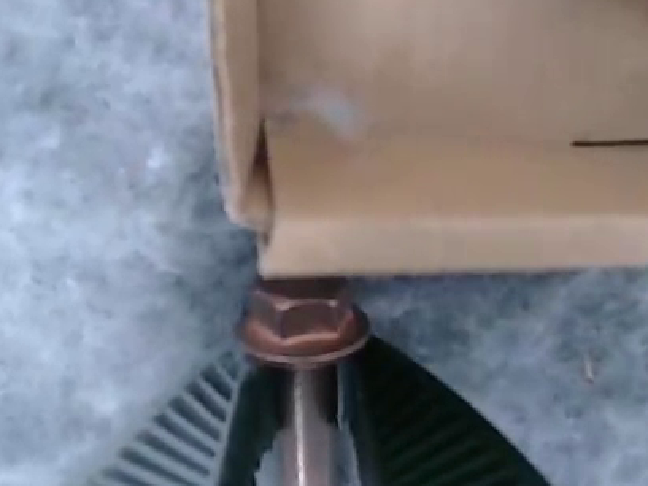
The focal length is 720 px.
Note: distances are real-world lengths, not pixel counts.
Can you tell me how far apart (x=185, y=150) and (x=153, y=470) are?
0.167 ft

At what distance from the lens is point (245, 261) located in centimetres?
12.3

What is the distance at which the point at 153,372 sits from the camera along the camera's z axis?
128 mm

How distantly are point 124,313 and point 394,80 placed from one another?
60 millimetres

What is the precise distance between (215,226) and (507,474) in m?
0.062

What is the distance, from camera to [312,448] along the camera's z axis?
118 millimetres

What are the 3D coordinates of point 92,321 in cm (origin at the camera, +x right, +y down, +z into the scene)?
(-4.0, 1.4, 12.5)

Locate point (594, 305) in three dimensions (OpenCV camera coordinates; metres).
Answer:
(0.048, 0.011, 0.125)

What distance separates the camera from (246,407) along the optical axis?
0.106 meters

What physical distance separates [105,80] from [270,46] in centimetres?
2.7

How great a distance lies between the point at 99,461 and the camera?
95mm

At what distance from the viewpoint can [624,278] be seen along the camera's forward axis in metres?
0.124

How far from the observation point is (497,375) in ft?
0.422

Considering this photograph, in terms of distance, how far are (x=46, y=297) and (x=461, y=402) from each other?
7.1 centimetres

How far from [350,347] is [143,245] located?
0.040 metres

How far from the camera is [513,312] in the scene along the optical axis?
0.413 ft

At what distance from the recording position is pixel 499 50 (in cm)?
11.2

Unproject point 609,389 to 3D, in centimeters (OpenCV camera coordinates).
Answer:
(5.3, 2.7, 12.9)
